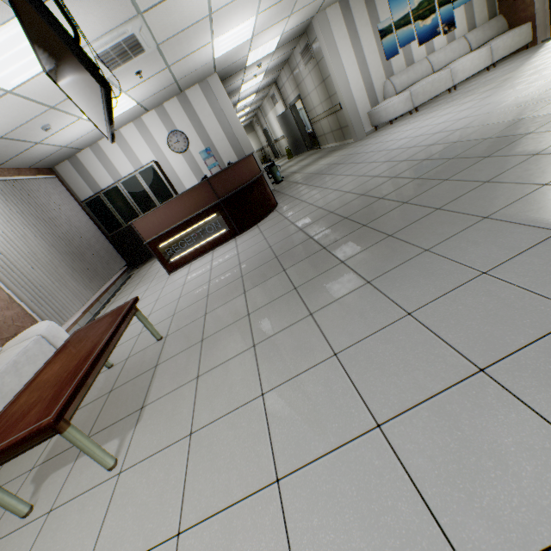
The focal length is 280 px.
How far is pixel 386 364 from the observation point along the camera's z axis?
4.68ft

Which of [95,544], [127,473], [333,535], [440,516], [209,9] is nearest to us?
[440,516]

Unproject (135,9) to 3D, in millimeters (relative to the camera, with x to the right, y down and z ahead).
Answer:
(-1764, -3350, 3475)

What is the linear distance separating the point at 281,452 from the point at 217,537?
0.40 meters

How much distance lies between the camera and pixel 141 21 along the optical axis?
12.0ft

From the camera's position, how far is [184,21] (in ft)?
14.0

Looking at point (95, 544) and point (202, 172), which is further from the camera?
point (202, 172)

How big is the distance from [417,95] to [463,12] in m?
2.92

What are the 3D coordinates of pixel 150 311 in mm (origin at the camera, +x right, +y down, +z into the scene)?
(-1874, 534, 4121)

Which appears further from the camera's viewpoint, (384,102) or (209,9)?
(384,102)

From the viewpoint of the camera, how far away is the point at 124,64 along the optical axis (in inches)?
171

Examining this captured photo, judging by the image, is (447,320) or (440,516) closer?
(440,516)

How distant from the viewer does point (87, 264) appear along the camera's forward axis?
636 cm

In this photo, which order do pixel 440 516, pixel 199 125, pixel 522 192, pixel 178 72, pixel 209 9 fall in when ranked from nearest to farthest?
pixel 440 516
pixel 522 192
pixel 209 9
pixel 178 72
pixel 199 125

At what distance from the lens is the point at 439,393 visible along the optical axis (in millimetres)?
1183

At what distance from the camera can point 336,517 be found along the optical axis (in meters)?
1.00

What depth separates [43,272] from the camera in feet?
16.8

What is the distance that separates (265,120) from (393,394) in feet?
66.3

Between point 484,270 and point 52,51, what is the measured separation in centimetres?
355

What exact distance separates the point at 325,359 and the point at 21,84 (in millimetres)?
5137

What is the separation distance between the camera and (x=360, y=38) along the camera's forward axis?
7.52 meters

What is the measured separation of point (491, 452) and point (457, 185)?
8.45ft

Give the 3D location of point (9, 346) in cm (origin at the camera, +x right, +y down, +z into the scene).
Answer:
(-345, 92, 358)
